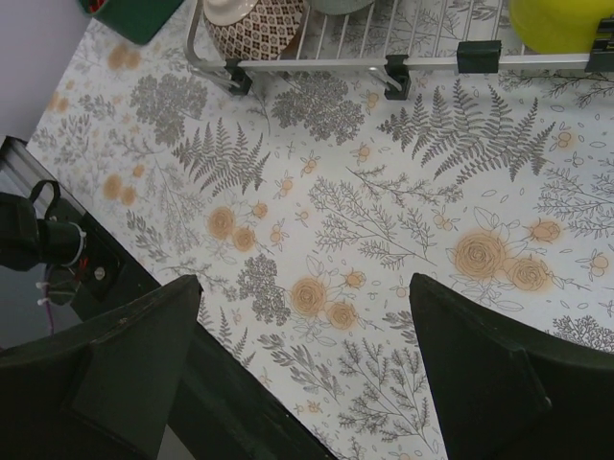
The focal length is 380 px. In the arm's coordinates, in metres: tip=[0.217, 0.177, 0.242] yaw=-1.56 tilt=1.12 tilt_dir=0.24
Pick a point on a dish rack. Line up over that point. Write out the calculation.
Dish rack: at (390, 38)
Spot straight below the gripper: (408, 298)
Error right in the picture ≈ -0.004 m
Error up in the picture ≈ 0.275 m
Picture right, in the arm's axes = (cos(yaw), sin(yaw)) = (cos(-1.56), sin(-1.56)) = (0.011, -1.000)
Picture up, in the arm's axes = (-sin(yaw), cos(yaw)) = (1.000, 0.011)
Move = error right * picture right + error up * picture up = -0.004 * (0.011, -1.000) + 0.275 * (1.000, 0.011) = (0.275, 0.007) m
Goal = tip + move = (0.217, 0.177) + (0.275, 0.007) = (0.492, 0.184) m
Distance to move = sqrt(0.275^2 + 0.007^2) = 0.275 m
Already lined up (within 0.02 m)? 0.275 >= 0.02, so no
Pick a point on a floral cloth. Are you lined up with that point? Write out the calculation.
Floral cloth: at (303, 194)
Spot straight below the gripper: (408, 298)
Error right in the picture ≈ -0.109 m
Error up in the picture ≈ 0.115 m
Picture right, in the arm's axes = (cos(yaw), sin(yaw)) = (cos(-1.56), sin(-1.56)) = (0.011, -1.000)
Picture up, in the arm's axes = (-sin(yaw), cos(yaw)) = (1.000, 0.011)
Move = error right * picture right + error up * picture up = -0.109 * (0.011, -1.000) + 0.115 * (1.000, 0.011) = (0.114, 0.110) m
Goal = tip + move = (0.217, 0.177) + (0.114, 0.110) = (0.331, 0.287) m
Distance to move = sqrt(0.114^2 + 0.110^2) = 0.158 m
Lined up (within 0.02 m)? 0.158 >= 0.02, so no
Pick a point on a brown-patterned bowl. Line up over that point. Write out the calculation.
Brown-patterned bowl: at (247, 29)
Spot straight below the gripper: (408, 298)
Error right in the picture ≈ -0.130 m
Error up in the picture ≈ 0.266 m
Picture right, in the arm's axes = (cos(yaw), sin(yaw)) = (cos(-1.56), sin(-1.56)) = (0.011, -1.000)
Picture up, in the arm's axes = (-sin(yaw), cos(yaw)) = (1.000, 0.011)
Move = error right * picture right + error up * picture up = -0.130 * (0.011, -1.000) + 0.266 * (1.000, 0.011) = (0.265, 0.133) m
Goal = tip + move = (0.217, 0.177) + (0.265, 0.133) = (0.482, 0.310) m
Distance to move = sqrt(0.265^2 + 0.133^2) = 0.297 m
Already lined up (within 0.02 m)? 0.297 >= 0.02, so no
